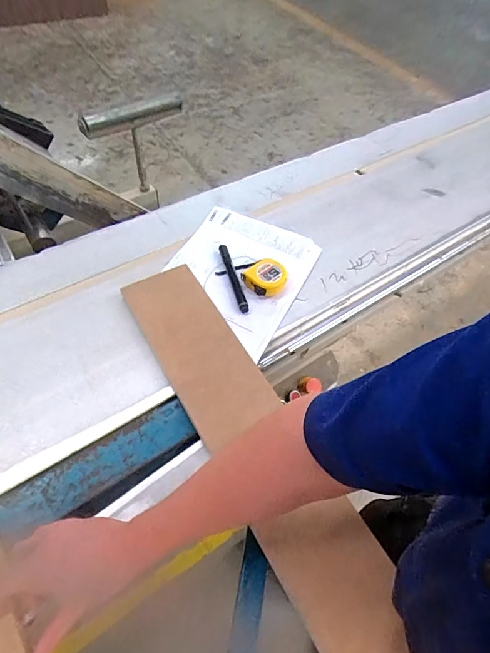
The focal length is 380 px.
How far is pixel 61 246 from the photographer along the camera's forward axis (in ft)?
2.284

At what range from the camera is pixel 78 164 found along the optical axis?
237.7 centimetres

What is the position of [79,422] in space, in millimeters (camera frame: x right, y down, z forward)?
(-227, 132, 523)

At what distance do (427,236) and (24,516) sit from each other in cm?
82.2

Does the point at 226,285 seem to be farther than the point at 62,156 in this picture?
No

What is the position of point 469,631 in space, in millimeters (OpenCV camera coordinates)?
(135, 183, 232)

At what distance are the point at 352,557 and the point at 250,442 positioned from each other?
0.220 metres

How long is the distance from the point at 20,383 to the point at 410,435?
0.526m

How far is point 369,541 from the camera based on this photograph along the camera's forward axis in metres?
0.449

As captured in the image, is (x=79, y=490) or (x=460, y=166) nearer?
(x=79, y=490)

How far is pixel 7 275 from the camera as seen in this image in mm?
653

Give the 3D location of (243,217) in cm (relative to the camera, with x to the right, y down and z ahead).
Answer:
(-0.4, -22.1, 77.3)

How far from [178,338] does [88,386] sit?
147mm

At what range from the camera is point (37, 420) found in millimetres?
518

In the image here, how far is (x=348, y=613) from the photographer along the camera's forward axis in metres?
0.413

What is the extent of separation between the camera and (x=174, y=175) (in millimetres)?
2466

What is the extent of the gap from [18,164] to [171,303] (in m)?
0.397

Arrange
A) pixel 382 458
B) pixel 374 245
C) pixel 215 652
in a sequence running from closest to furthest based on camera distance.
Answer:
pixel 382 458 → pixel 374 245 → pixel 215 652

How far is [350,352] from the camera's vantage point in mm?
1648

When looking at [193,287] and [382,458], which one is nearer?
[382,458]

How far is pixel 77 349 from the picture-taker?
0.590 meters

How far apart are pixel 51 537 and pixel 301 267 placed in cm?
54.3

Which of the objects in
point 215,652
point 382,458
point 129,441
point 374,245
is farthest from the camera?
point 215,652
